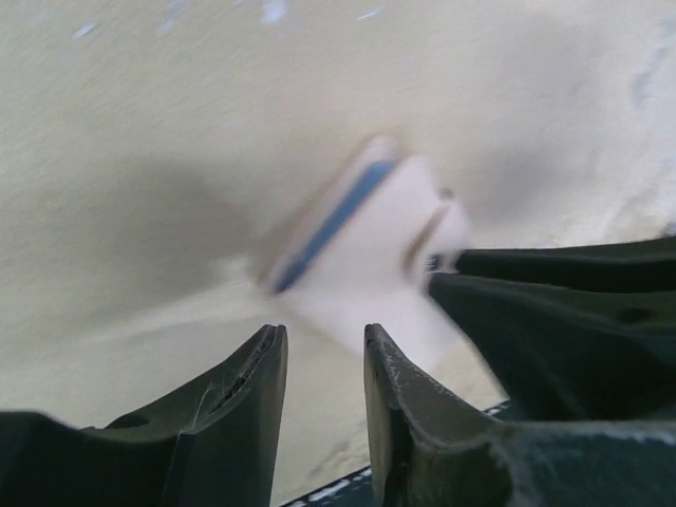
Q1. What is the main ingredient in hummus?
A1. Chickpeas

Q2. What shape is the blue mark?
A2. It is a long, narrow, straight stripe.

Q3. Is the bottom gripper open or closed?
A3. Partly open

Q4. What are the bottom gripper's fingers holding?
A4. The two fingers at the bottom aren't holding anything.

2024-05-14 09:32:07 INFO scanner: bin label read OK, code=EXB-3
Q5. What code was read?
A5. EXB-3

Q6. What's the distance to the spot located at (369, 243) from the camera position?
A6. Looking through the camera, the spot located at (369, 243) is about 17.6 centimetres away.

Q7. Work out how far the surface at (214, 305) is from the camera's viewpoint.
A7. Looking through the camera, the surface at (214, 305) is about 16.7 centimetres away.

